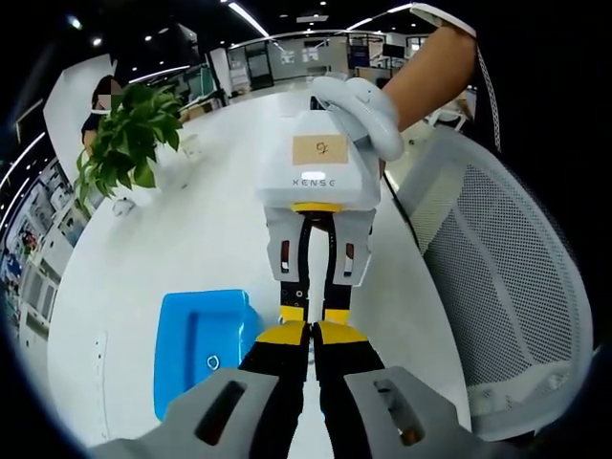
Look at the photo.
[request] Find the distance between the spot at (172, 249) and the camera. I need it in m. Number only.
[reply] 0.322
[request] Who's farther from the camera here, the spot at (351, 135) or the spot at (431, 311)?
[reply] spot at (431, 311)
[request] Tell me the distance from the viewpoint to the spot at (270, 253). I need it in m. Number only.
[reply] 0.162
[request] camera to the spot at (437, 223) longer than camera to the spot at (302, 113)?
[reply] yes
[request] Is distance camera to the spot at (462, 263) smaller than 0.6 m?
[reply] yes
[request] how far away is the spot at (351, 135) from the spot at (302, 113)
I need it in m. Number only.
[reply] 0.028
